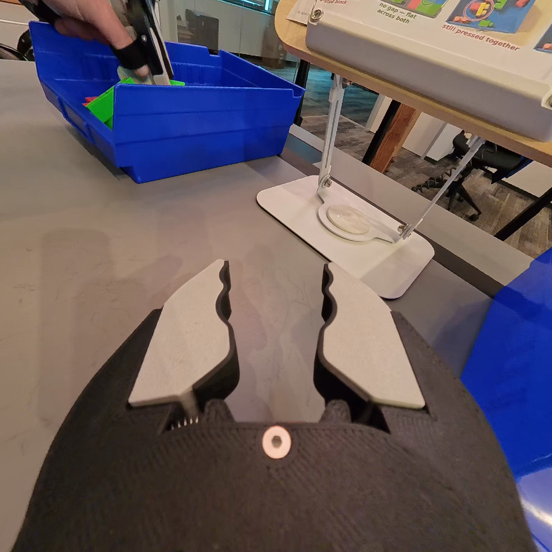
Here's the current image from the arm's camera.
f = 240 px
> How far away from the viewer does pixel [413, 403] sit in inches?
About 2.4 inches
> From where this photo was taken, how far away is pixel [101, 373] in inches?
About 2.7 inches
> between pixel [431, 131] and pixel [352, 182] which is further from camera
Pixel [431, 131]
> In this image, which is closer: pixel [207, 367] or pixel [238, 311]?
Pixel [207, 367]
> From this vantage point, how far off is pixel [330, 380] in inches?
About 2.8 inches
